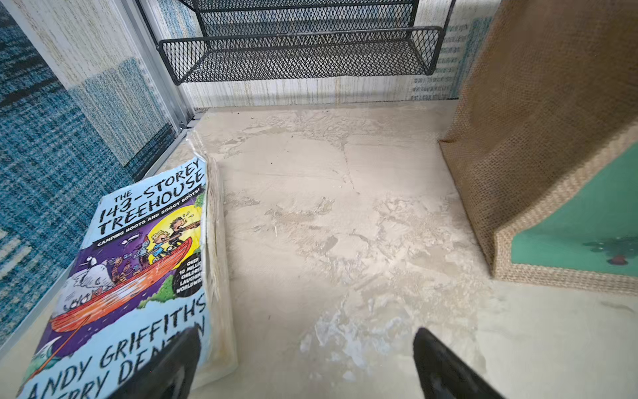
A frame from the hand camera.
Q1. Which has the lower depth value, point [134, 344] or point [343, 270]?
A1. point [134, 344]

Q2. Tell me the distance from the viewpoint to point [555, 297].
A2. approximately 15.5 cm

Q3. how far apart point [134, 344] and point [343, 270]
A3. approximately 14.3 cm

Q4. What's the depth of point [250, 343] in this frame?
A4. approximately 15.4 cm

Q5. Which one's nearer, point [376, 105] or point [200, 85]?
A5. point [376, 105]

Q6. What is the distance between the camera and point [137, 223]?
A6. approximately 20.4 cm

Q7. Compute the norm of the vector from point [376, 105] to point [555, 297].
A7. approximately 28.8 cm

